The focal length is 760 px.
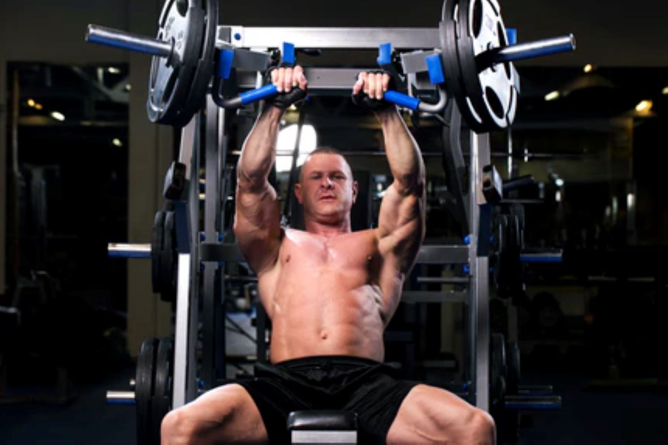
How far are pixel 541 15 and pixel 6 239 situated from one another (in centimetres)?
385

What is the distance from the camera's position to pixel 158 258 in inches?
99.2

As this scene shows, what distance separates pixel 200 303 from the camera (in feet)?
17.9

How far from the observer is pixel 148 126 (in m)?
5.17

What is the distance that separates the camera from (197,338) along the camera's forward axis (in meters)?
2.47

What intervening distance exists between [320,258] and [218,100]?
0.56 meters

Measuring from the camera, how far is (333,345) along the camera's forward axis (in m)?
2.11

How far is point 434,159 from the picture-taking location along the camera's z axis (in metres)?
5.71

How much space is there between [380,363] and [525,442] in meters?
1.63

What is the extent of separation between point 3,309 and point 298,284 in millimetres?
2306

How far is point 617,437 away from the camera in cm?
345

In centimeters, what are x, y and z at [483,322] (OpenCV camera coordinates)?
(46, 31, 232)

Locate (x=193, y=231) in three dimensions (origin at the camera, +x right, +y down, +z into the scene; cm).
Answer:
(-44, 3, 237)

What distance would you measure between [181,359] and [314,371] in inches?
17.6

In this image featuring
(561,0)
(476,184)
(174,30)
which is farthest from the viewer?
(561,0)

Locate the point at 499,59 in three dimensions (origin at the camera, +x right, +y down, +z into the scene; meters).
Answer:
(0.38, -0.37, 1.73)

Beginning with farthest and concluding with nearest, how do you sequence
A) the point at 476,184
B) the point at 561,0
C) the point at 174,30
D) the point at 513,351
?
the point at 561,0, the point at 513,351, the point at 476,184, the point at 174,30

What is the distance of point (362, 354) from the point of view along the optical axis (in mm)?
2119

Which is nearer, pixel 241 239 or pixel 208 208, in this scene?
pixel 241 239

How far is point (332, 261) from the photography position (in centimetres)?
225

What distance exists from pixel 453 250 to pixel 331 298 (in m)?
0.53

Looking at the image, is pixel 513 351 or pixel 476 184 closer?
pixel 476 184

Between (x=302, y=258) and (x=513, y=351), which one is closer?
(x=302, y=258)
